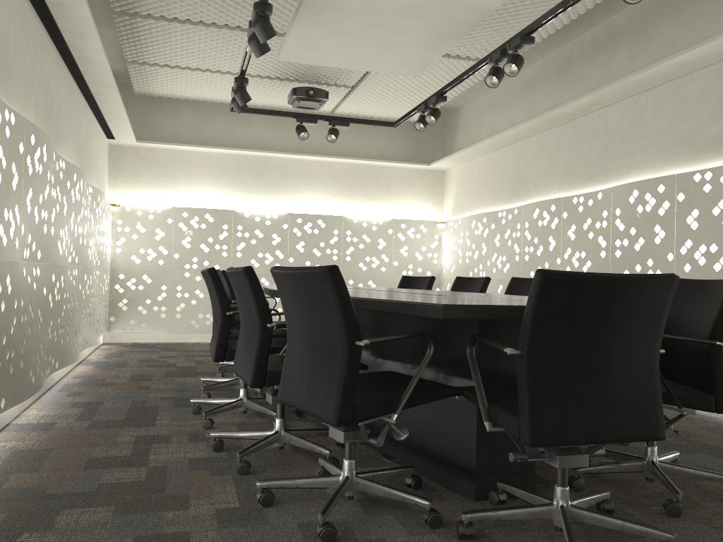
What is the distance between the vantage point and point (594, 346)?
5.25 feet

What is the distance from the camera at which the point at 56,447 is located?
2.55m

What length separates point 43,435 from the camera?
2.72 m

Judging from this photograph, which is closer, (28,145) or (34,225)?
(28,145)

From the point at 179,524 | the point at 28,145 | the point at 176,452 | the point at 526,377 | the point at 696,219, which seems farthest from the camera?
the point at 696,219

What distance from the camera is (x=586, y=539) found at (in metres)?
1.77

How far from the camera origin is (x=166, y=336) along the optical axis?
21.5ft

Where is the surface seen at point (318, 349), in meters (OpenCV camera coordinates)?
(-0.13, 0.23, 1.84)

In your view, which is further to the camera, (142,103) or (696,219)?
(142,103)

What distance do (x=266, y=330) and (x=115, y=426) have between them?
1131mm

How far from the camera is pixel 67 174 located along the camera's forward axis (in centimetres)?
391

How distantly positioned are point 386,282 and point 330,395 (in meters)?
5.30

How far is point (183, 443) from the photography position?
2656 mm

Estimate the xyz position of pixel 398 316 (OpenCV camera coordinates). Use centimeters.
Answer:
(15, 18, 247)

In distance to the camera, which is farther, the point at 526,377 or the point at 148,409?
the point at 148,409

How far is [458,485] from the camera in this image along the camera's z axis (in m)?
2.11

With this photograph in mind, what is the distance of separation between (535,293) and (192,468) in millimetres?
1473

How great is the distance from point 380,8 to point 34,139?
1.85 m

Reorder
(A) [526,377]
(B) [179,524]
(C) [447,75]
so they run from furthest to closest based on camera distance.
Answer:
(C) [447,75] → (B) [179,524] → (A) [526,377]

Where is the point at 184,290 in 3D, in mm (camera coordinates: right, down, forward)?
(-1826, 200, 6463)

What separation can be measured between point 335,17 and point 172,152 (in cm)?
362

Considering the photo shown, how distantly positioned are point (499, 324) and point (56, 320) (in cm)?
275

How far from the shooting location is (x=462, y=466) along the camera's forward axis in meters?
2.10
